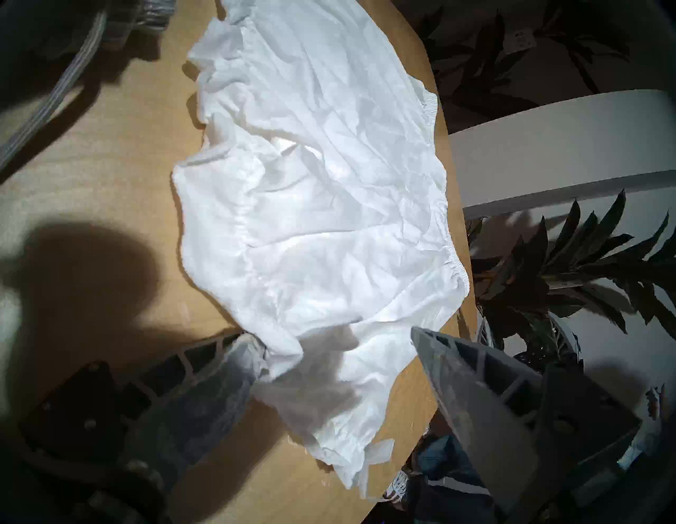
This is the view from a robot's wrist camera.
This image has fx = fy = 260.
Quick check: how far is the spot at <479, 43> from the spot at <154, 283>? Answer in a sentence. -> In the real scene, the spot at <479, 43> and the spot at <154, 283> are separated by 45.4 in, point to point.
Range to the spot at <154, 283>? Answer in a sentence. -> The camera sees the spot at <154, 283> at a depth of 3.2 in.
How much is the distance from the spot at <151, 375> to the spot at <504, 368>? Answer in a sentence. -> Between the spot at <151, 375> and the spot at <504, 368>, the distance is 3.9 in.
Depth reading at the spot at <151, 375>? Answer in a sentence. -> The distance from the camera to the spot at <151, 375> is 2.5 in.
